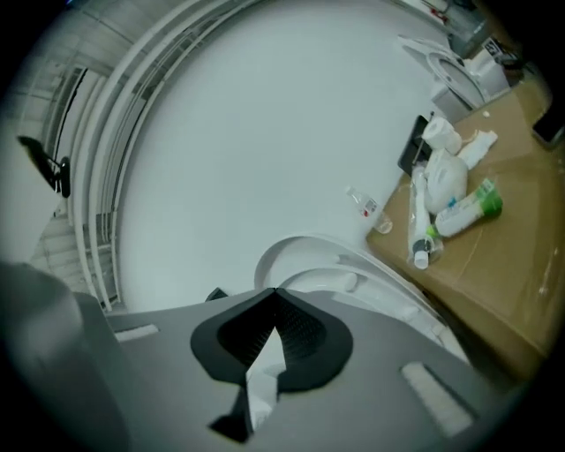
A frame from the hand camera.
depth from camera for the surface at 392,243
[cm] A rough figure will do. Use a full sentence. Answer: Along the camera's viewing axis, the surface at 392,243 is 35 centimeters out.
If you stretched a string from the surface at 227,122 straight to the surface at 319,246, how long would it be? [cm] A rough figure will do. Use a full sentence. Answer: The distance from the surface at 227,122 to the surface at 319,246 is 75 centimeters.
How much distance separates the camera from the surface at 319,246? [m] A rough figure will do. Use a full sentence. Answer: Relative to the camera, the surface at 319,246 sits at a depth of 0.33 meters.
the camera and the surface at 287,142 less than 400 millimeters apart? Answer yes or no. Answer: No
